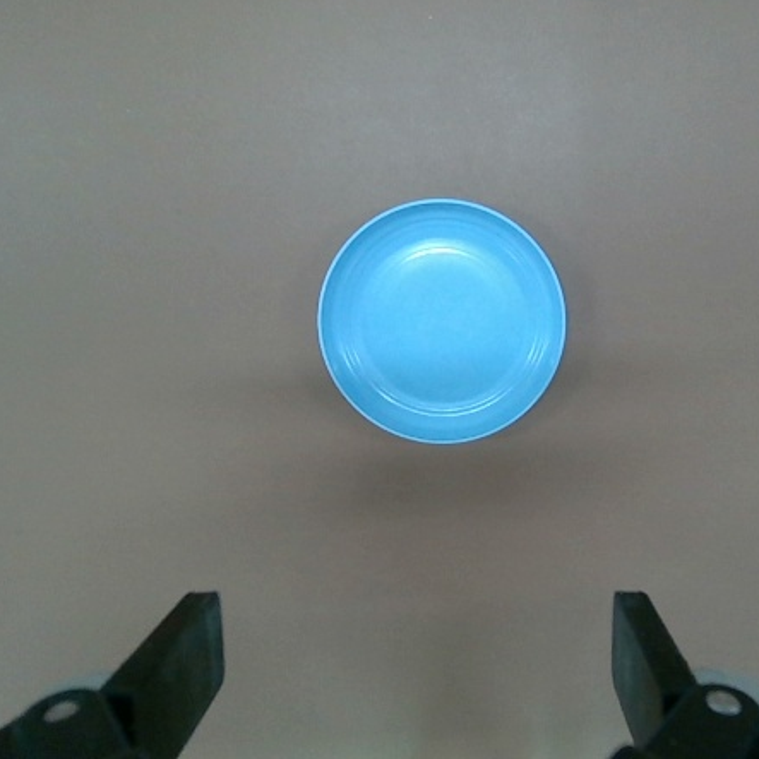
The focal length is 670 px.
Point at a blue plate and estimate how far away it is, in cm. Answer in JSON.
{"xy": [442, 309], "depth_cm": 54.3}
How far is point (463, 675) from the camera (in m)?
0.615
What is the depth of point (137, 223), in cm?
53.7
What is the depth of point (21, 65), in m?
0.514
